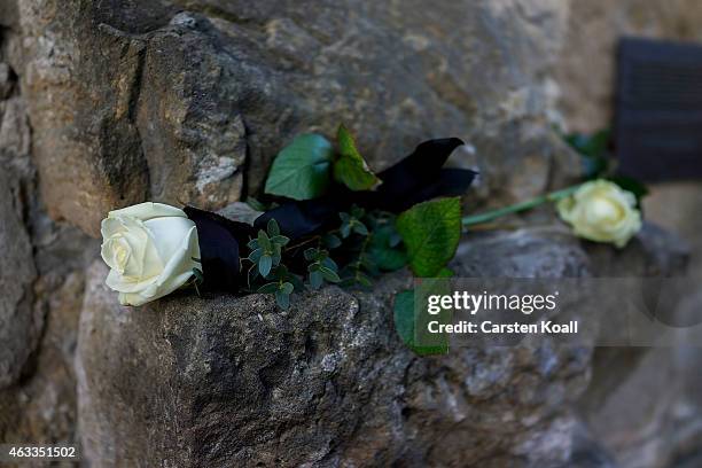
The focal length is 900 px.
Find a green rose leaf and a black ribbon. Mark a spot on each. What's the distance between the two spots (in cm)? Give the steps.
Green rose leaf: at (430, 234), depth ≈ 56.9 cm
Black ribbon: at (328, 207), depth ≈ 58.2 cm
Gap across the image ≈ 6.8 cm
Depth gap = 58.2 - 56.9 = 1.3 cm
Straight-line distance = sqrt(gap across the image^2 + depth gap^2) = sqrt(6.8^2 + 1.3^2) = 6.9 cm
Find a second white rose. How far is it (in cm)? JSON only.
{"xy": [601, 212], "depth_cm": 68.1}
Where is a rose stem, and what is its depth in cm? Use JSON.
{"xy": [519, 207], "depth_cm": 70.5}
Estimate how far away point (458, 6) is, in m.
0.721
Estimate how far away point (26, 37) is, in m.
0.601
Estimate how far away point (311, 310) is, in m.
0.536
